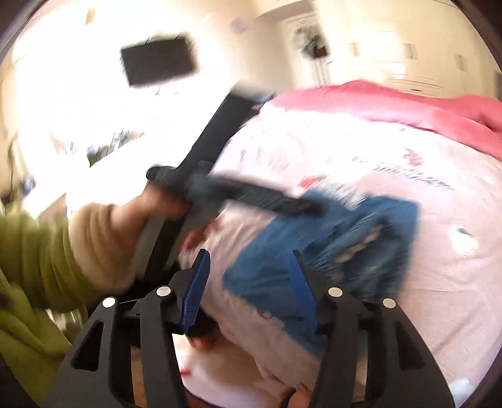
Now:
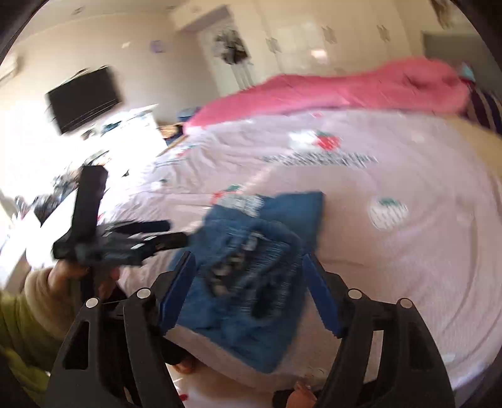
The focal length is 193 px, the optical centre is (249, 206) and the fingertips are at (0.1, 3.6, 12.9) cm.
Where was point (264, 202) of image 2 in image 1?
[365, 198]
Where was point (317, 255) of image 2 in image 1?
[409, 262]
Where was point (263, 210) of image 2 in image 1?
[365, 205]
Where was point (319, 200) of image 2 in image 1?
[415, 210]
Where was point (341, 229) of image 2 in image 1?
[427, 243]
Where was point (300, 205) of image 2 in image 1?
[401, 210]
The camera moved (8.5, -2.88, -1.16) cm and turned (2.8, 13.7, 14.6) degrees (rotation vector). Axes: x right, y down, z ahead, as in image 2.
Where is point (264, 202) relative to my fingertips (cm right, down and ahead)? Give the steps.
Same point in image 1: (365, 198)
Lens distortion: too large to triangulate
Estimated depth ≈ 31.9 cm
Right of the camera = (x − centre x) × depth ÷ focal length = (264 − 249) × 31.9 ÷ 193 = 2.5 cm
Down from the camera = (y − centre y) × depth ÷ focal length = (202 − 206) × 31.9 ÷ 193 = -0.7 cm
Offset = (right, down, depth) − fingertips = (2.5, -0.7, 31.9) − (0.1, 3.6, 12.9) = (2.4, -4.3, 19.0) cm
Between the fingers? no
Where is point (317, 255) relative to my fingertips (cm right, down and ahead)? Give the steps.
Same point in image 1: (409, 262)
Lens distortion: too large to triangulate
Estimated depth ≈ 23.7 cm
Right of the camera ≈ 9.0 cm
Down from the camera ≈ 6.4 cm
Offset = (right, down, depth) − fingertips = (9.0, 6.4, 23.7) − (0.1, 3.6, 12.9) = (8.9, 2.8, 10.8) cm
Between the fingers? no
